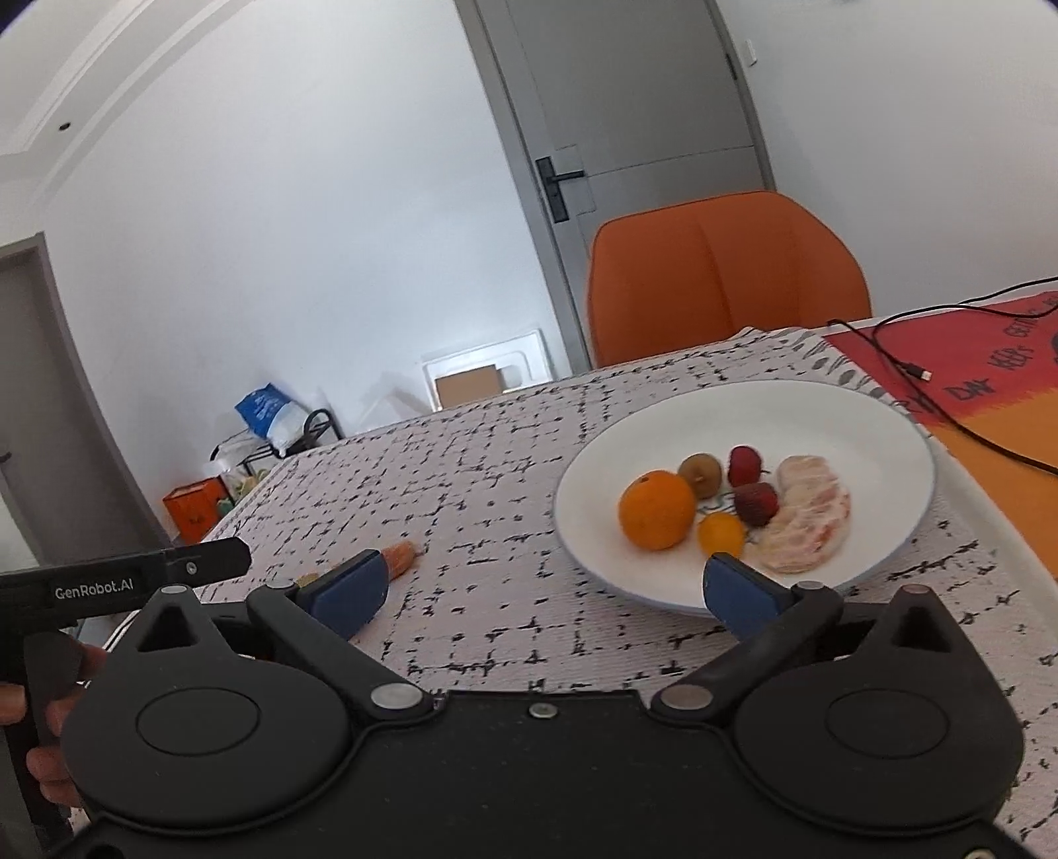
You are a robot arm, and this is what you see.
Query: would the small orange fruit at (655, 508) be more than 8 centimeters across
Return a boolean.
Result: False
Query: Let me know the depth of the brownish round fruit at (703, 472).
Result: Approx. 26.5 centimeters.
